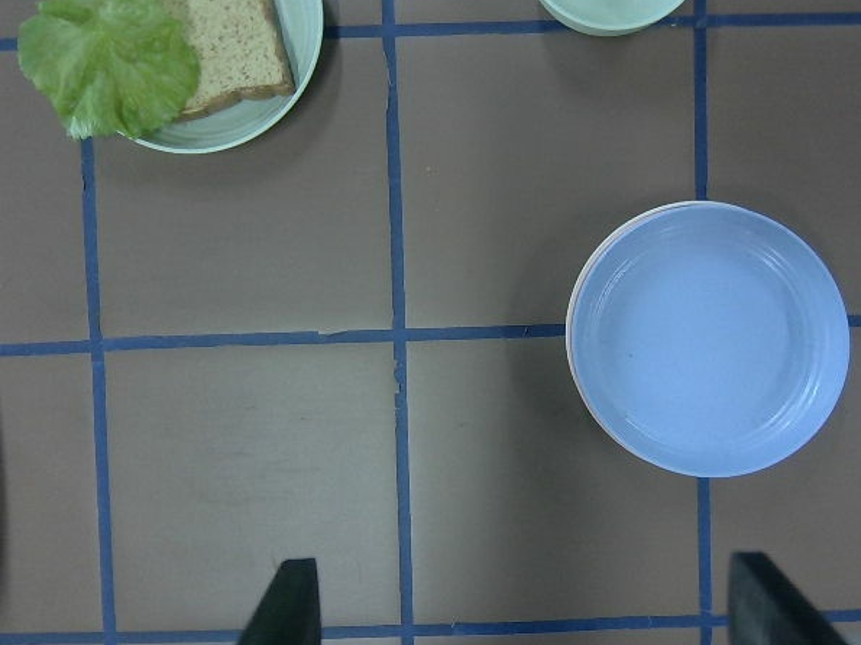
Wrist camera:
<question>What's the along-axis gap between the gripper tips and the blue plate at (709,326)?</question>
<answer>Around 0.378 m forward.</answer>
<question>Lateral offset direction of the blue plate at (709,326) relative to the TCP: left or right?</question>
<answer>It's right for the blue plate at (709,326).</answer>
